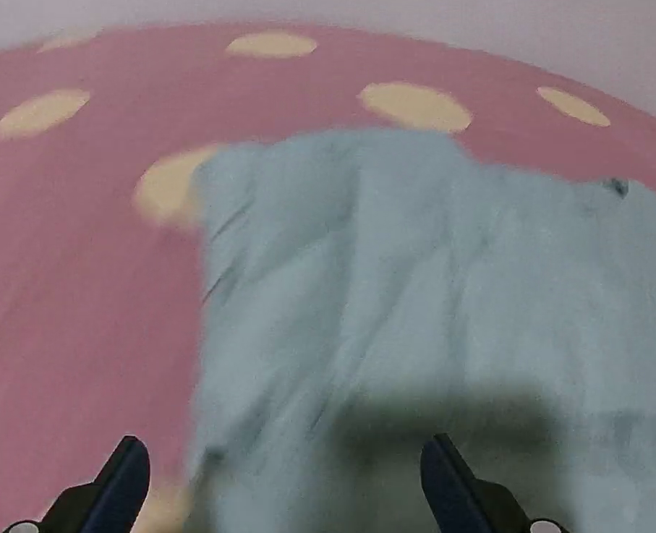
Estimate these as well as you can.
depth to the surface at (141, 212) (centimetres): 25.6
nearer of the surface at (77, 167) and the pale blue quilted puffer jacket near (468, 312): pale blue quilted puffer jacket near (468, 312)
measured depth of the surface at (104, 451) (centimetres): 14.9
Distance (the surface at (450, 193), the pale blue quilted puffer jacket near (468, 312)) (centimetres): 8.9
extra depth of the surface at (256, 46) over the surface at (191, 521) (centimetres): 38.2
